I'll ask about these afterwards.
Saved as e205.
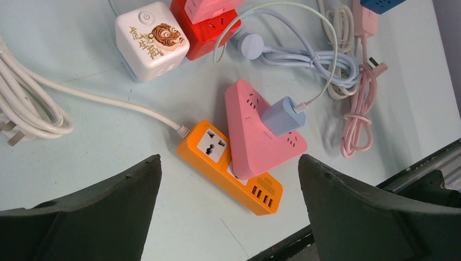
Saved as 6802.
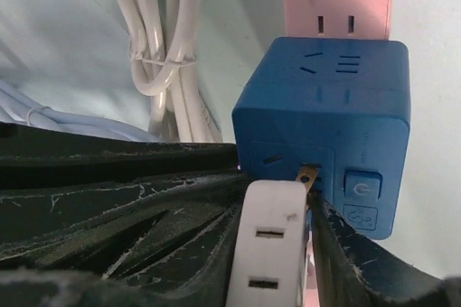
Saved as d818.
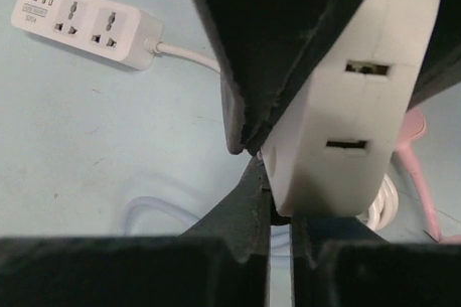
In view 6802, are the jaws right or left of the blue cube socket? Left.
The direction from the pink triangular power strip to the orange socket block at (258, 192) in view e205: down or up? Down.
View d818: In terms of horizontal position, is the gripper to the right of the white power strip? Yes.
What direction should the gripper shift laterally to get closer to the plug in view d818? Right.
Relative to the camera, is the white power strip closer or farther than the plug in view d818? Farther.
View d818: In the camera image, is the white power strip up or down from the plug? Up.
